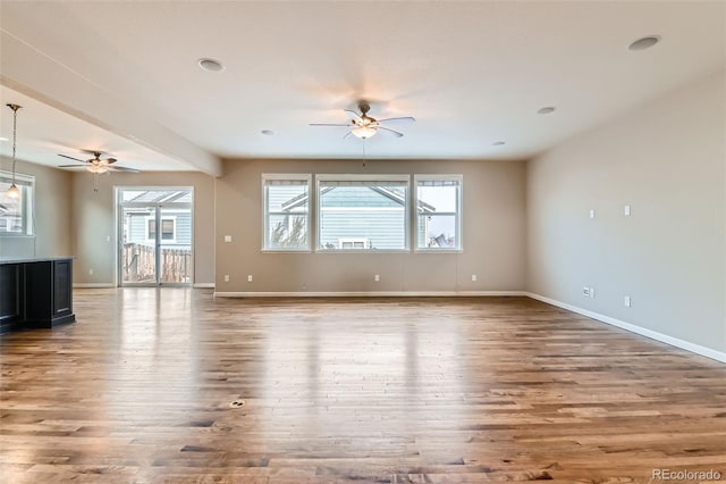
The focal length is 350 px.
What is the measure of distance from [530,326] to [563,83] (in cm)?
291

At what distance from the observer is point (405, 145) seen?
6109 mm

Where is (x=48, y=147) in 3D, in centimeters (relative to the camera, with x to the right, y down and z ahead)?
(-553, -166, 619)

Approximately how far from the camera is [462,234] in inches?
285

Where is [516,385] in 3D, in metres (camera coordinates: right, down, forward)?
(1.18, 1.10, 2.71)

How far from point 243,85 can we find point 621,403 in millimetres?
4244

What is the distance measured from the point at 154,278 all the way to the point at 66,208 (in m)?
2.62

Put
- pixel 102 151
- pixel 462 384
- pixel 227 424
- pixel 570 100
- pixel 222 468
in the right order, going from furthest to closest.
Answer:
pixel 102 151 → pixel 570 100 → pixel 462 384 → pixel 227 424 → pixel 222 468

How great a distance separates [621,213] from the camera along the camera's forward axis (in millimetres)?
4617

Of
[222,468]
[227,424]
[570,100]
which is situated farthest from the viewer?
[570,100]

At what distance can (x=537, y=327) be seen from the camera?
179 inches

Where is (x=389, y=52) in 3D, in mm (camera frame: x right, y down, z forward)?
(228, -1615, 3016)

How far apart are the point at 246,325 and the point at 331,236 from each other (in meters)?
2.98

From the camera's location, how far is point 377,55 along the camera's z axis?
10.0 ft

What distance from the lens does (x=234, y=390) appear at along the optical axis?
264cm

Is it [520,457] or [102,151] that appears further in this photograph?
[102,151]

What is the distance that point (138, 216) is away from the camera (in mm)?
8688

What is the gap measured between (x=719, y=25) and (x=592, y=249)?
3155mm

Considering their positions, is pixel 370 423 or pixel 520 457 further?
pixel 370 423

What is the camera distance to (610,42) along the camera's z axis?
2852mm

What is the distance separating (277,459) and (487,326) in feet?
11.4

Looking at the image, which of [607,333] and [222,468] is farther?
[607,333]

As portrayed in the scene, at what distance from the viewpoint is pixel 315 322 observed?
4.86 m
